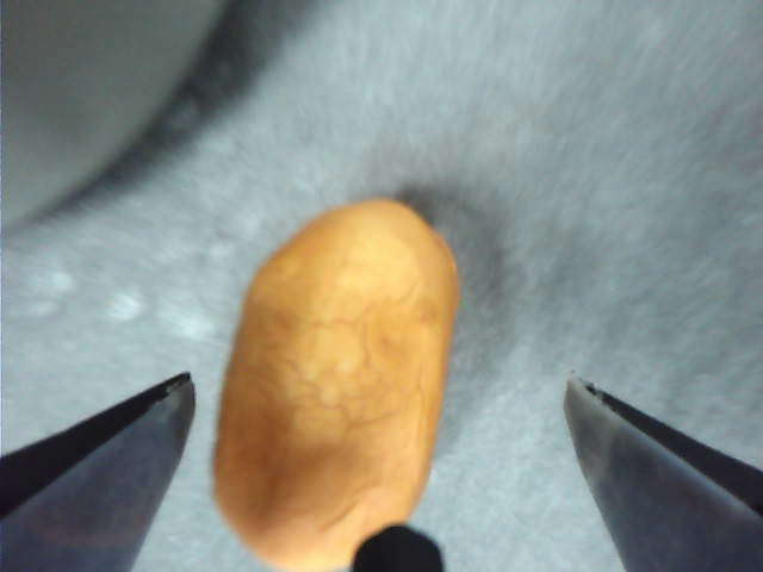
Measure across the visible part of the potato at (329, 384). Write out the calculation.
Physical size ≈ 5.0 cm
Opposite edges: (227, 367), (441, 403)
Size in pixels = √((441 - 227)² + (403 - 367)²) = 217 px
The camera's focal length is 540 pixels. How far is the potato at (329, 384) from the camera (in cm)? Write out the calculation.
Distance = focal length × physical size / size in pixels = 540 × 5.0 / 217 = 12.4 cm
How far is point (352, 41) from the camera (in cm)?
17.0
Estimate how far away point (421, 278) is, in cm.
12.2
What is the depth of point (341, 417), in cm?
11.4
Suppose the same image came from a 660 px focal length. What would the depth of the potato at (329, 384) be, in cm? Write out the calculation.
Distance = focal length × physical size / size in pixels = 660 × 5.0 / 217 = 15.2 cm
